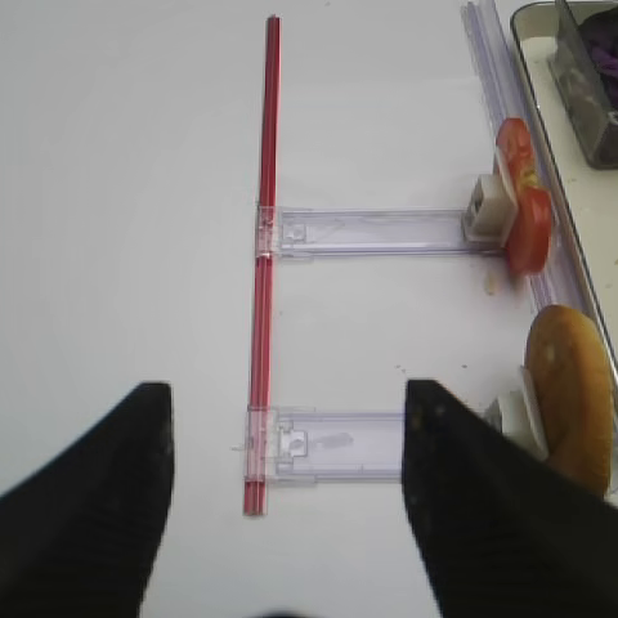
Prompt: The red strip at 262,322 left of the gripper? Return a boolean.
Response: true

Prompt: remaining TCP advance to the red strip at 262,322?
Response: roughly 9.3 inches

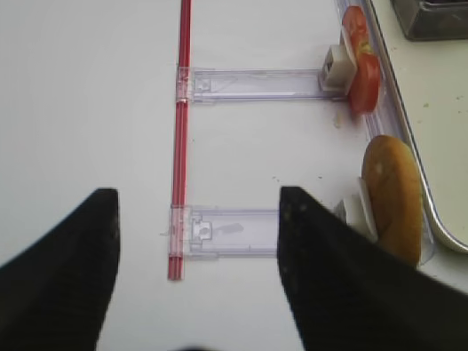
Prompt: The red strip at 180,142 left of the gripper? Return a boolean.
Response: true

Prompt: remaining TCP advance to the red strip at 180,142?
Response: roughly 9.5 inches

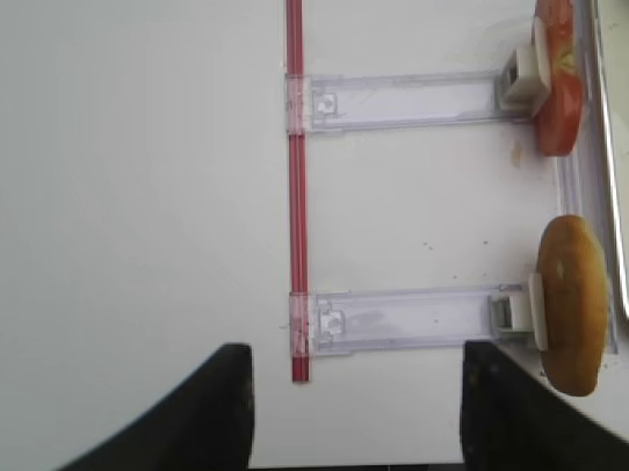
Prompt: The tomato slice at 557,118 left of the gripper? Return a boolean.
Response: false

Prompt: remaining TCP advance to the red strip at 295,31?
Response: roughly 11.6 inches

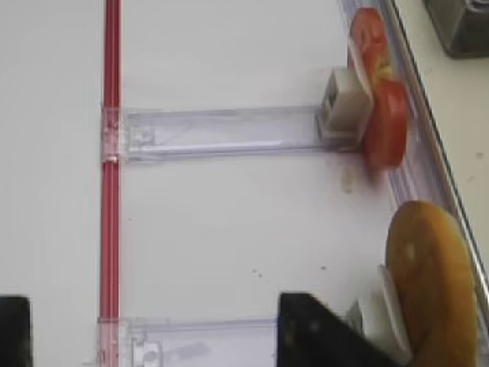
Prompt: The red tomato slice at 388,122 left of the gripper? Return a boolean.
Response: false

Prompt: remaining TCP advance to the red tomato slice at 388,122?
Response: roughly 8.9 inches

